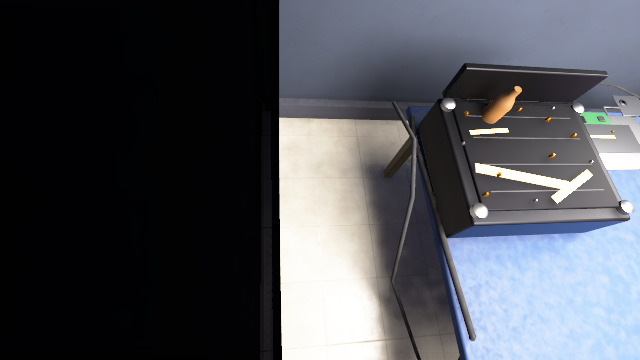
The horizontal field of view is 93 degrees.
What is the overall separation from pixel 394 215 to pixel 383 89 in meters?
1.038

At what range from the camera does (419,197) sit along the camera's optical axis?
100.12 inches

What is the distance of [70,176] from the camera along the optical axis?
0.123 metres

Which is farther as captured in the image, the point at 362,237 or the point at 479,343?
the point at 362,237

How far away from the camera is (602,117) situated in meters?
2.084

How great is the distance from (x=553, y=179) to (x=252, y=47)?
154.7 cm

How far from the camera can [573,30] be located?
2.103 metres

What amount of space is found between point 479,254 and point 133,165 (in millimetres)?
1720

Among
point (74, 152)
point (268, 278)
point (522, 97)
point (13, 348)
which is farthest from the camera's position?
point (268, 278)

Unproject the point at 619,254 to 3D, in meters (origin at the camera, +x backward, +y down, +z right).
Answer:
(-1.689, 0.412, 1.654)

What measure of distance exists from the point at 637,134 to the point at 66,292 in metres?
3.015

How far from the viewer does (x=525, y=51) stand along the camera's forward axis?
2.251 meters

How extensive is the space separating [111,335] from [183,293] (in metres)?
0.128

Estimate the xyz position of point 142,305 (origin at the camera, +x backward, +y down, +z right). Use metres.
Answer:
(-0.190, 0.078, -0.110)

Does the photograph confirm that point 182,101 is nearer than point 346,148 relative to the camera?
Yes

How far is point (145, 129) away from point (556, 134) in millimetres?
1970

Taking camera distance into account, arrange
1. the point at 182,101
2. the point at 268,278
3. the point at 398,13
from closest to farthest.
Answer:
the point at 182,101, the point at 398,13, the point at 268,278

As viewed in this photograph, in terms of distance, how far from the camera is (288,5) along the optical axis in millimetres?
1785

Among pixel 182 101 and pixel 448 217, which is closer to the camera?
pixel 182 101

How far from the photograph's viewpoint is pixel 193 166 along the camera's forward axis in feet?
1.038

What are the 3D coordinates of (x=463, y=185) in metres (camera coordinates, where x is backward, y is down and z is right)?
(-1.424, 0.026, 0.668)

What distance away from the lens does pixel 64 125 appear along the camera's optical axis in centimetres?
11.9

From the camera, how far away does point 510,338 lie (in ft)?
4.671
